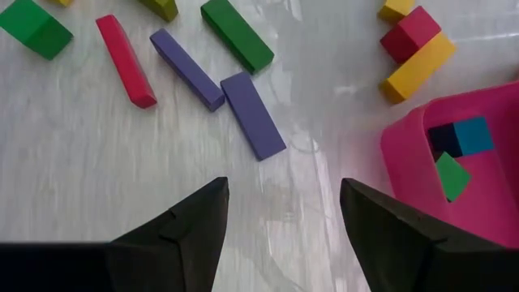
The vertical direction in the picture that takes the pink tray at x=483, y=211 to the purple bar at x=253, y=117 is up.
Since the purple bar at x=253, y=117 won't move, the red bar at x=139, y=90 must go to the right in the image to meet it.
The horizontal direction the purple bar at x=253, y=117 must move in the image to reach the green cube at x=27, y=23 is left.
